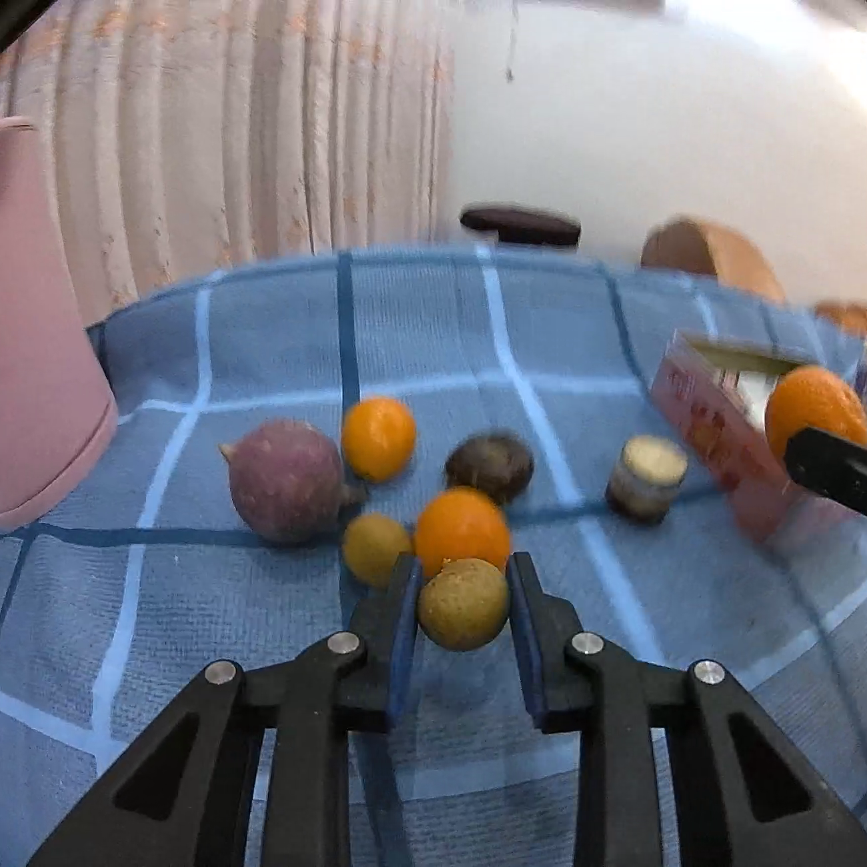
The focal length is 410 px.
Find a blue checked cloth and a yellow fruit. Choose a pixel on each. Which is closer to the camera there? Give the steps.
Blue checked cloth: at (197, 374), depth ~ 23.7 cm
Yellow fruit: at (372, 546), depth ~ 14.0 cm
Comparison: 14.0 < 23.7
Answer: yellow fruit
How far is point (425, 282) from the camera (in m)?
0.267
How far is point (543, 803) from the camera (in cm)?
9.2
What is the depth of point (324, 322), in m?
0.250
